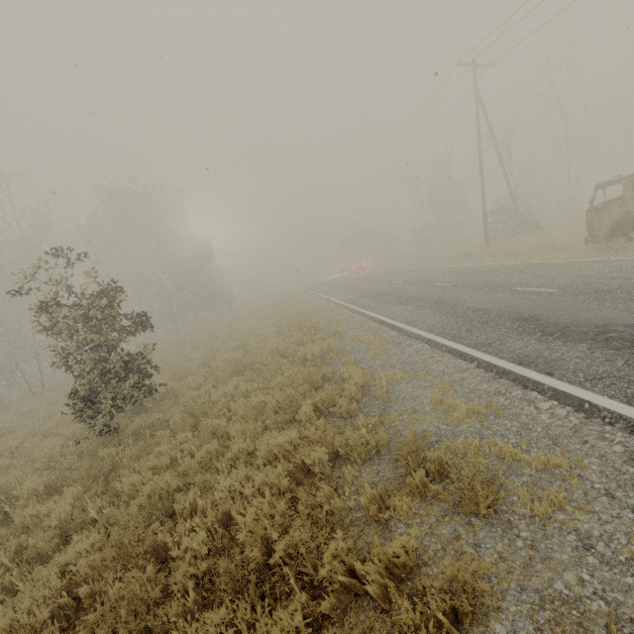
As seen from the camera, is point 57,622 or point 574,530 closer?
point 574,530

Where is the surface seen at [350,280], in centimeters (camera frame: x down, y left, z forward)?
(-323, -297, 2836)

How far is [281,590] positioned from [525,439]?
11.1 ft

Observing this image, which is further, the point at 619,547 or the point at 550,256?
the point at 550,256

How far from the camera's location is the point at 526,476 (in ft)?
11.8

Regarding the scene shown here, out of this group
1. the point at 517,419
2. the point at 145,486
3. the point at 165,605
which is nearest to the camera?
the point at 165,605

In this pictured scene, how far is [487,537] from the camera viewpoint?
309 centimetres

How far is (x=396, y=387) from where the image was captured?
6652 millimetres

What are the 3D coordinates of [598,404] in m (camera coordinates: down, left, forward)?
(1.15, -3.70, 4.16)

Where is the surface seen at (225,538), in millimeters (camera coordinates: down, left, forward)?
(2990, 1238, 4281)

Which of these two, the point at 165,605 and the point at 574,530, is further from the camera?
the point at 165,605

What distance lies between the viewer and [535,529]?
3023 millimetres

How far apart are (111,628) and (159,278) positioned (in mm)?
33683

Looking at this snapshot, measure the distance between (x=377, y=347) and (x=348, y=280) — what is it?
20.0m

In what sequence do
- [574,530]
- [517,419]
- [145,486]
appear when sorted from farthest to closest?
[145,486], [517,419], [574,530]

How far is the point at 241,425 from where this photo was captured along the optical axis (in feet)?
23.1

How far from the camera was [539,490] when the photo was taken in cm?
321

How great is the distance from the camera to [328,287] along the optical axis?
28.9 m

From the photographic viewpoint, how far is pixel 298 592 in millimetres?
3084
